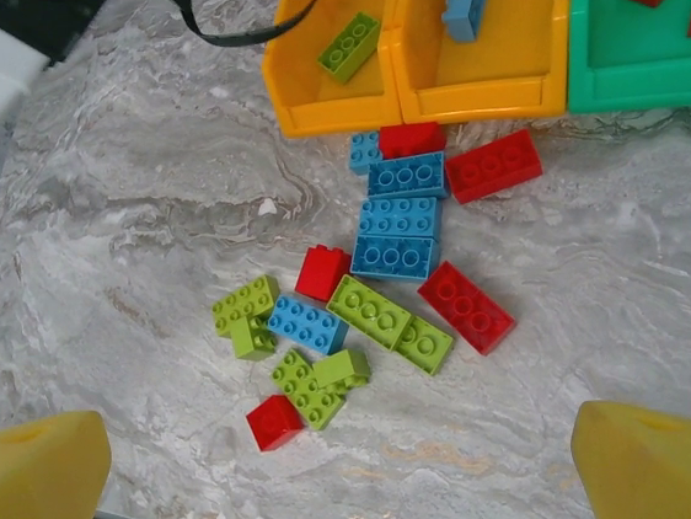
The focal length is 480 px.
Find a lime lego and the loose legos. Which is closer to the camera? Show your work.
Lime lego: pixel (349, 46), depth ≈ 45.7 cm
Loose legos: pixel (389, 260), depth ≈ 37.5 cm
Comparison: 37.5 < 45.7
Closer: loose legos
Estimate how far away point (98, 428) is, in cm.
9.2
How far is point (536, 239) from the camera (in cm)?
34.4
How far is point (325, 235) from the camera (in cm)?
42.9
